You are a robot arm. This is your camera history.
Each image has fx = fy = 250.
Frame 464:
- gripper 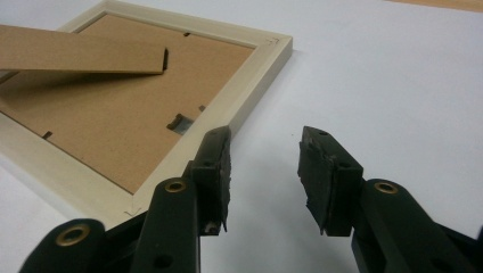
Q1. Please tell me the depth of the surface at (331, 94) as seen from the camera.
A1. 0.197 meters

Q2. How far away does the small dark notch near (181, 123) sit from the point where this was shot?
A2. 0.177 meters

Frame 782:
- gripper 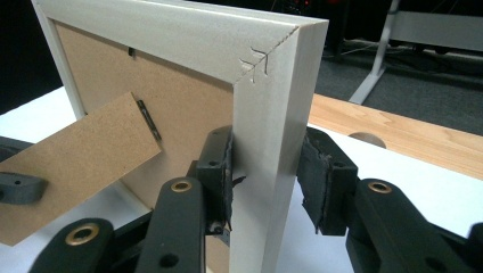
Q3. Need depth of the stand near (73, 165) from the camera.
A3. 0.177 meters

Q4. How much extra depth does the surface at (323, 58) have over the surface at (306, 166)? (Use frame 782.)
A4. 1.701 meters

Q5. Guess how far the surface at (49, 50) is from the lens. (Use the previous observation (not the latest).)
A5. 0.196 meters

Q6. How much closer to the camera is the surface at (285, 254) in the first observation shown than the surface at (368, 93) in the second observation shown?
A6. 1.270 meters

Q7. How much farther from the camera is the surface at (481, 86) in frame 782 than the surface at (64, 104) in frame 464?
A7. 1.187 meters

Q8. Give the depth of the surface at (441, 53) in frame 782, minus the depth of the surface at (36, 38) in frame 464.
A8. 1.424 meters

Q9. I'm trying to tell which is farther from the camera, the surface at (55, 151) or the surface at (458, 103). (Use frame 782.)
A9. the surface at (458, 103)

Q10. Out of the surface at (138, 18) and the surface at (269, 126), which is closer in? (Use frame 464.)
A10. the surface at (269, 126)

